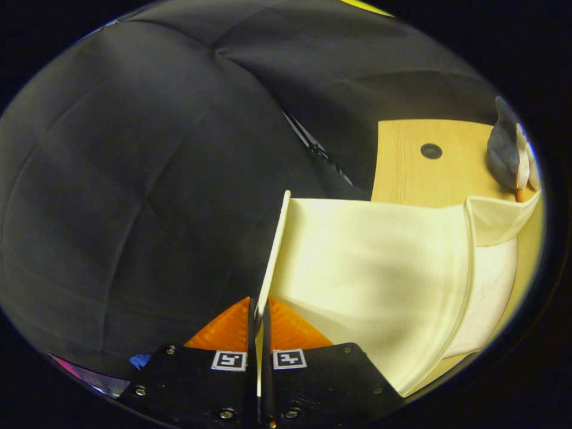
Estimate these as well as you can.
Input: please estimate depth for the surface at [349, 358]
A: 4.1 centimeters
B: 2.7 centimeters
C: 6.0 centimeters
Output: C
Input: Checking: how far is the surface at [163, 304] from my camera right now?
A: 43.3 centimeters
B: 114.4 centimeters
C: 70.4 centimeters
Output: A
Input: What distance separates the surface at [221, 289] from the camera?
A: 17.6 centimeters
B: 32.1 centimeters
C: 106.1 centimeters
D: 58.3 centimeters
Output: D
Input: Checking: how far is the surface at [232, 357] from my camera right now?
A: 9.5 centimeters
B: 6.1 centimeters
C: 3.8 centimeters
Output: B
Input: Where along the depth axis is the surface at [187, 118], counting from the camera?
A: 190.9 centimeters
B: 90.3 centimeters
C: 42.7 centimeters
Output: C
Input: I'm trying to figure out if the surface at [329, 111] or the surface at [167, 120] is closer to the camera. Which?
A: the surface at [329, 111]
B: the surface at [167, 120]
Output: B
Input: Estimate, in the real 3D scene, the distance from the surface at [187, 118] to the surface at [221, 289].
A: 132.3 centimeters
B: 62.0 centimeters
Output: B
